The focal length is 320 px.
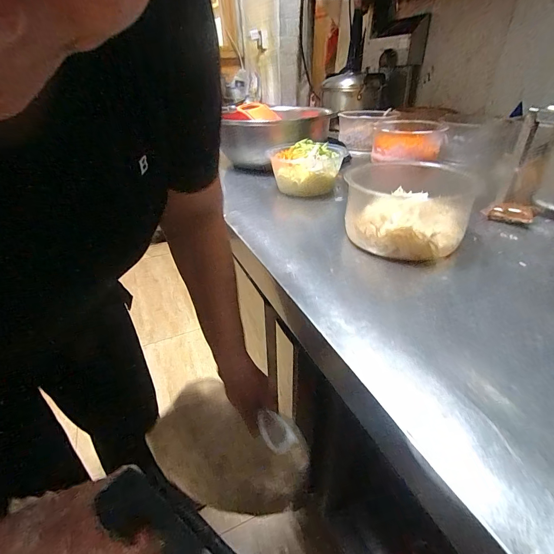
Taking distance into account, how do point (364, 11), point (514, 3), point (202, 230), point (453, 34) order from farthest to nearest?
1. point (364, 11)
2. point (453, 34)
3. point (514, 3)
4. point (202, 230)

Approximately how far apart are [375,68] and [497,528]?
1286mm

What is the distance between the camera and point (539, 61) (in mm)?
746

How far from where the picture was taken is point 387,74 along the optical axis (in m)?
1.096

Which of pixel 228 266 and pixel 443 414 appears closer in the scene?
pixel 443 414

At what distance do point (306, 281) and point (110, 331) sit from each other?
0.375 metres

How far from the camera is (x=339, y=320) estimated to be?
338mm

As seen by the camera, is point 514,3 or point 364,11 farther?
point 364,11

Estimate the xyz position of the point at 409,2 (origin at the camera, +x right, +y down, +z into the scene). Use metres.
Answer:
(0.414, -0.854, 1.011)

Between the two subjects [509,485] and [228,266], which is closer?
[509,485]

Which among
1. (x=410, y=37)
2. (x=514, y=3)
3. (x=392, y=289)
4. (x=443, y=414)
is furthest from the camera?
(x=410, y=37)

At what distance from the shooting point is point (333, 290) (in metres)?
0.381

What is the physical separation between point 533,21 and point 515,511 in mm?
1030

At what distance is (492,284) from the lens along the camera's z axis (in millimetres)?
385

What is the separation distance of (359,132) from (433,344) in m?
0.796

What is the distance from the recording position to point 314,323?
0.340 meters

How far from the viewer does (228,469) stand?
0.465 m

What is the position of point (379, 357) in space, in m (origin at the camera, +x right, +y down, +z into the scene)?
(0.094, 0.074, 0.293)

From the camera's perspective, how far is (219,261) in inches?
17.59

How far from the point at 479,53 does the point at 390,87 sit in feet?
0.918

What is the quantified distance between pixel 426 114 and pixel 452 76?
4.51 inches

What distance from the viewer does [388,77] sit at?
109.9 cm

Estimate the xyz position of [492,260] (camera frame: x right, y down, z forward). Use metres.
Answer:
(0.289, -0.021, 0.434)
